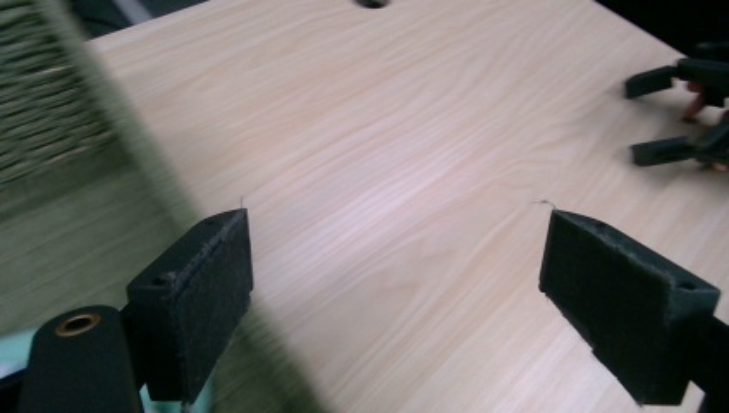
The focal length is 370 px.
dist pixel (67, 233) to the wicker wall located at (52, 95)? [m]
0.090 metres.

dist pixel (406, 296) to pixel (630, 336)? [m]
0.192 metres.

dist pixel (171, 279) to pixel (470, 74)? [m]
0.378 metres.

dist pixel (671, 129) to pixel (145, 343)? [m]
0.477 metres.

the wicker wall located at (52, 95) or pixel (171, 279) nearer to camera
Pixel (171, 279).

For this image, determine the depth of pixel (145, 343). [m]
0.063 metres.

